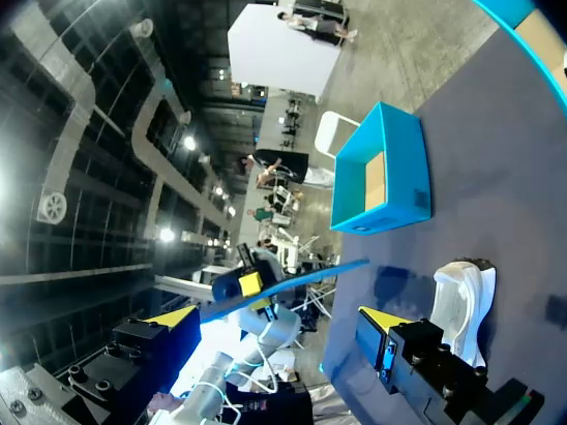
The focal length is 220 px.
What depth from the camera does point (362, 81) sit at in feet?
9.187

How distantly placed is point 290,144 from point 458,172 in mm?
6982

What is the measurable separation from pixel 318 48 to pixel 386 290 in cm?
579.4

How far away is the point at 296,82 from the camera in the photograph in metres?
5.349

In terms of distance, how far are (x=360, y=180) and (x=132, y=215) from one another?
6.087 metres

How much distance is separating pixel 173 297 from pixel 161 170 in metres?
4.243

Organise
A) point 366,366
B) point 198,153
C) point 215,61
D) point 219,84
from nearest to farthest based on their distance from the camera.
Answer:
1. point 366,366
2. point 215,61
3. point 219,84
4. point 198,153

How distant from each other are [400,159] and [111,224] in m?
5.887

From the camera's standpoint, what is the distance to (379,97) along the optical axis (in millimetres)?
2269

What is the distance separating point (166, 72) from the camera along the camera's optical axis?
455.9 cm

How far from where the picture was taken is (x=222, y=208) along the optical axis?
7.639 meters

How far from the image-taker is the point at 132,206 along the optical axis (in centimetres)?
492.9

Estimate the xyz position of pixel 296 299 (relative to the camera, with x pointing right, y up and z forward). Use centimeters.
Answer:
(17.4, -113.8, 269.9)

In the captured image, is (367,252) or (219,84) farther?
(219,84)

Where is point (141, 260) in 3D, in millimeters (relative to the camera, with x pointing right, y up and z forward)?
(-4270, -1341, 5415)

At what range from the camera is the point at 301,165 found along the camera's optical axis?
98.60 inches

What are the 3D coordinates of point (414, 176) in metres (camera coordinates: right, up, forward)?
(0.310, 0.092, 0.447)

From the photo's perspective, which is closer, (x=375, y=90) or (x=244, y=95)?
(x=375, y=90)

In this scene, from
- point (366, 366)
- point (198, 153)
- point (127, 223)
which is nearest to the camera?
point (366, 366)

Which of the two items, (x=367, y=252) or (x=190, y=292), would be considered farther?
(x=190, y=292)

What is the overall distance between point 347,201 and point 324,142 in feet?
4.233

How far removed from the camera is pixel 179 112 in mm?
5889

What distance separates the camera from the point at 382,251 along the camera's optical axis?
638 millimetres
